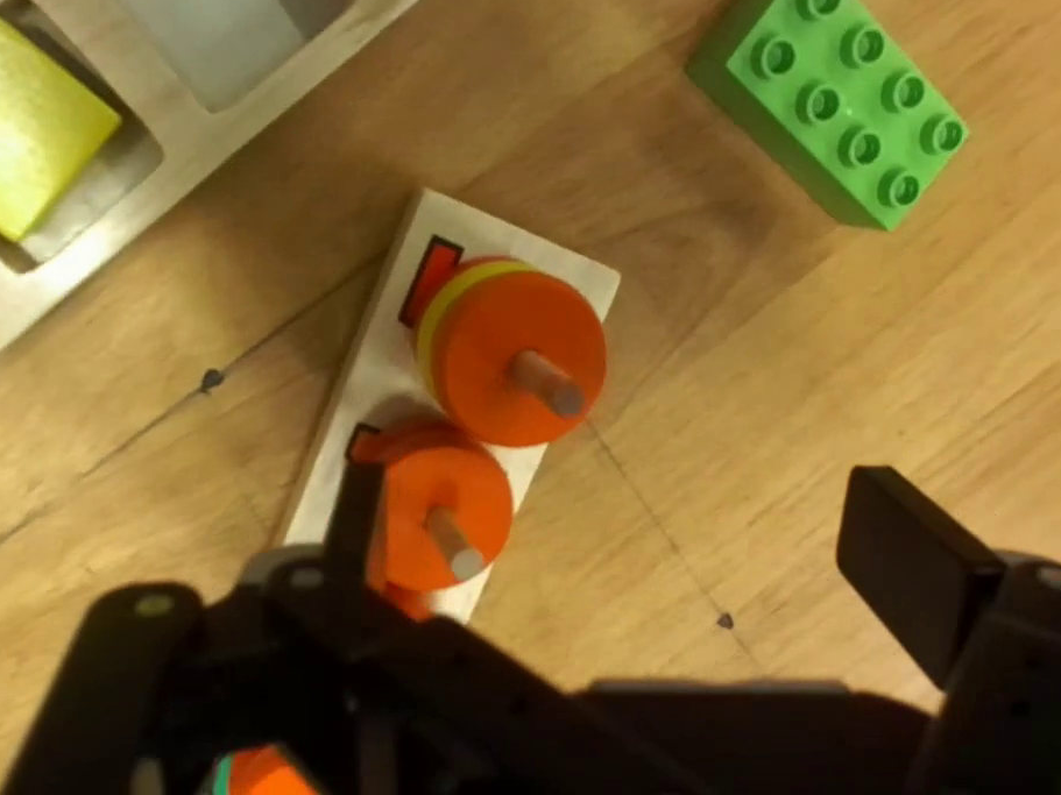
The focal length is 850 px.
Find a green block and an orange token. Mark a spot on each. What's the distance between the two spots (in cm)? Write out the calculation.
Green block: at (798, 65), depth ≈ 19.4 cm
Orange token: at (518, 321), depth ≈ 17.0 cm
Difference across the image ≈ 8.9 cm
Depth difference = 19.4 − 17.0 = 2.4 cm
Distance = √(difference across the image² + depth difference²) = √(8.9² + 2.4²) = 9.2 cm
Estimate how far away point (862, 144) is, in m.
0.204
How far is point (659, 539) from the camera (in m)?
0.245
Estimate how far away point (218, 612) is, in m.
0.116
